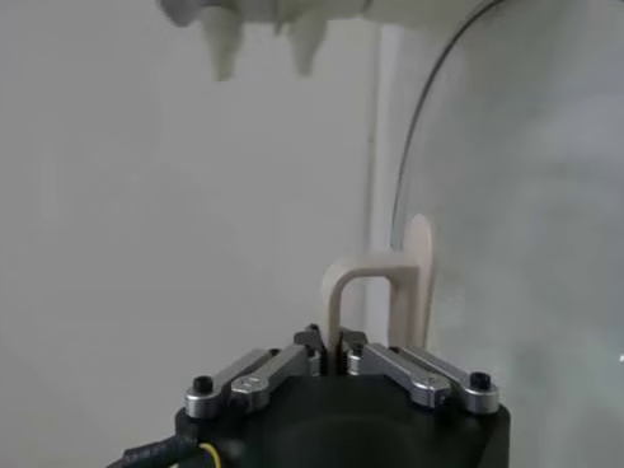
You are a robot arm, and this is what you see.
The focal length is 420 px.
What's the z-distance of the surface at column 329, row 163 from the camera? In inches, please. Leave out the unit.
24.5
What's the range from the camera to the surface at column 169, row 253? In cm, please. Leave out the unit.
62.6
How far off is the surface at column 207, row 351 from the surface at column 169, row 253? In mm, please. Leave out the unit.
170
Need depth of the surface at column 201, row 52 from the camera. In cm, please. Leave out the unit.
57.3
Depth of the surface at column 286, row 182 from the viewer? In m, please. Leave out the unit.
0.621
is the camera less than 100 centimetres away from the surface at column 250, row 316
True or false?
True
